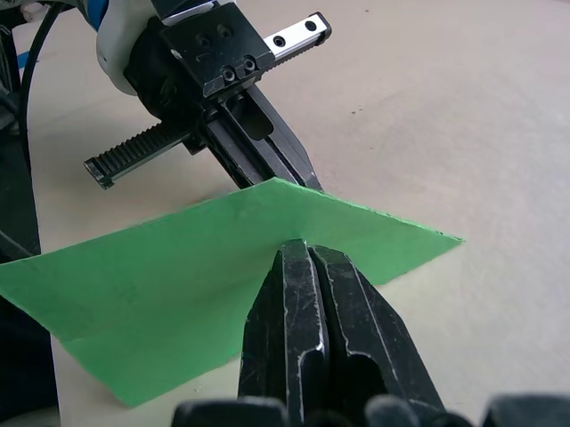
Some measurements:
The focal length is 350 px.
1. How far away does point 460,308 sit from the point where this was shot in metres?
0.132 m
2. Say the depth of point 433,286. Use metres.
0.139 m
3. How far into the scene is point 338,304, counting from the camera in metres?
0.066 m
4. What distance separates point 460,308 from point 191,67 in metres?
0.132 m
5. What is the direct line distance between point 515,333 and point 338,304 in metres?
0.094 m
6. Is the separation between point 140,23 and the camera under 0.1 m? Write 1 for yes and 0 for no.
0
